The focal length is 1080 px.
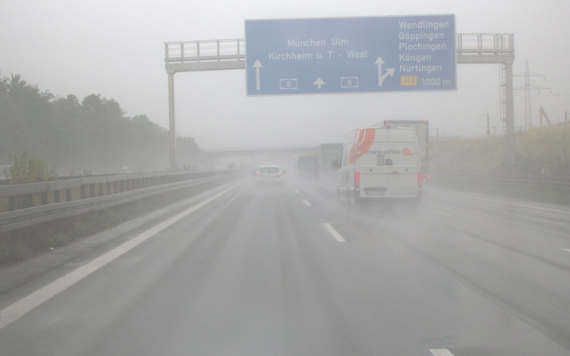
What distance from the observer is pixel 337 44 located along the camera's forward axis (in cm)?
6650

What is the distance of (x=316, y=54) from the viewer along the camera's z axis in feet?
219

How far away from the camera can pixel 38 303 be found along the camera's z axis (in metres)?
11.6

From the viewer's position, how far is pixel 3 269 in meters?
15.2

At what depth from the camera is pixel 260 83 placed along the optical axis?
66.7 metres

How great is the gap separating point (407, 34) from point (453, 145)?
7.39 m

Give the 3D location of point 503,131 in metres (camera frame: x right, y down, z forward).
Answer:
(13.38, -2.83, 66.26)

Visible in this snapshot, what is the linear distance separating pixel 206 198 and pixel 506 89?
19.5 m

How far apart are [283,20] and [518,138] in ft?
52.8

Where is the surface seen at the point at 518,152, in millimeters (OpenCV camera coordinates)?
(14260, -1550, 66165)

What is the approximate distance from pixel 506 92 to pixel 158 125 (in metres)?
21.4

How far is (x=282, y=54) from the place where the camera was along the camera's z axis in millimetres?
66629

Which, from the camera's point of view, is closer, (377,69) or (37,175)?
(37,175)

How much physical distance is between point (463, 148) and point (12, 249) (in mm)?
52460

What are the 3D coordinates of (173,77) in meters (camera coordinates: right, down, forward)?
(-6.87, -6.14, 66.40)

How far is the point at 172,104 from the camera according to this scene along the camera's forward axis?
66.5m

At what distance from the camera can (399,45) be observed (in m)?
66.6

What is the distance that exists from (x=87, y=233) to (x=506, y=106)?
47786mm

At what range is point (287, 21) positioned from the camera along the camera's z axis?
66.7m
